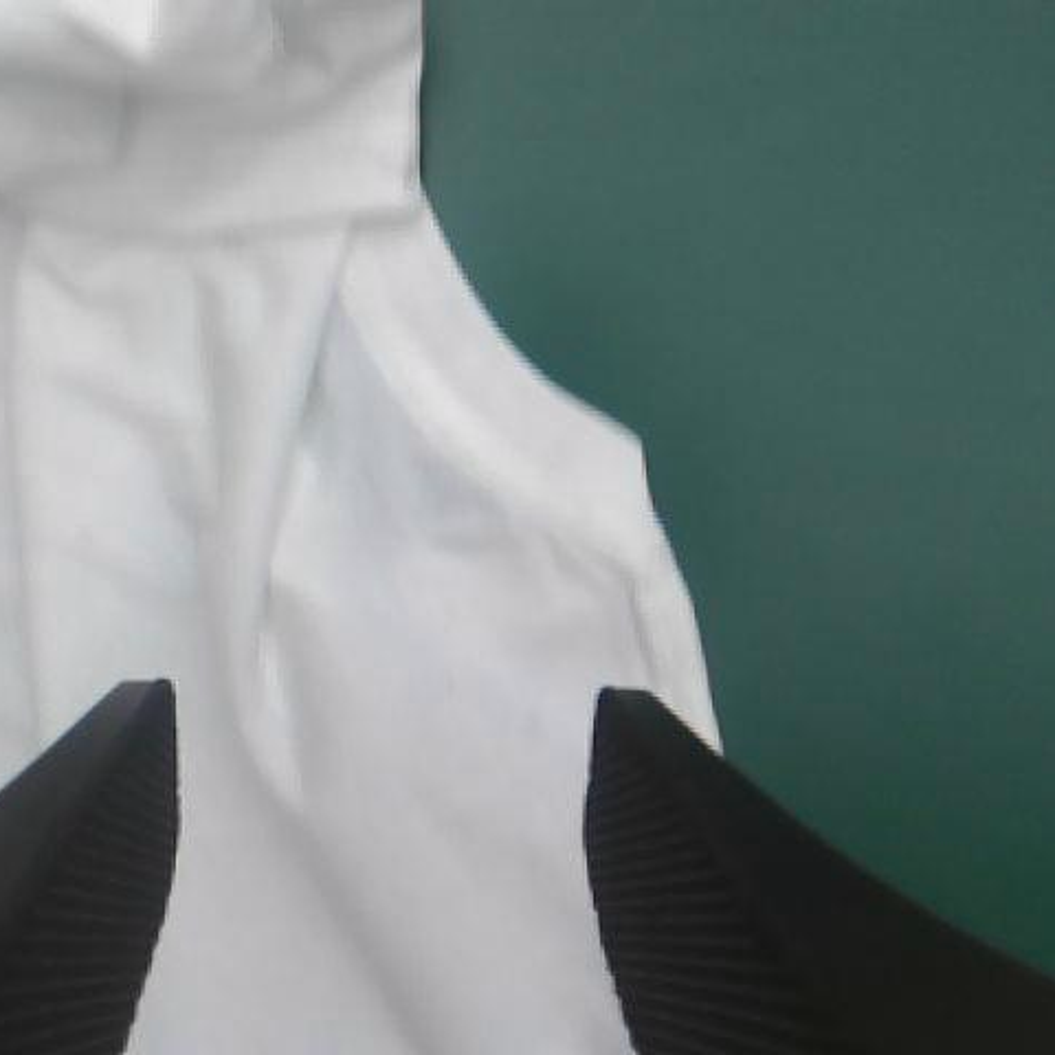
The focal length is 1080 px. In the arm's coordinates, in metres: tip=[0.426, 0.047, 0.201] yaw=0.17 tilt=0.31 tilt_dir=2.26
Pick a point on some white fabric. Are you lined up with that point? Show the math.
White fabric: pixel (93, 372)
Where the gripper would land: (460, 572)
Offset right in the image ≈ -0.082 m
Offset up in the image ≈ 0.042 m
Image right, in the arm's axes = (cos(yaw), sin(yaw)) = (cos(0.17), sin(0.17)) = (0.986, 0.169)
Image up, in the arm's axes = (-sin(yaw), cos(yaw)) = (-0.169, 0.986)
Move = offset right × image right + offset up × image up = -0.082 × (0.986, 0.169) + 0.042 × (-0.169, 0.986) = (-0.088, 0.028) m
New position = tip + move = (0.426, 0.047) + (-0.088, 0.028) = (0.338, 0.075) m
Length of the move = √((-0.088)² + 0.028²) = 0.092 m
Lined up (within 0.02 m)? 0.092 ≥ 0.02, so no
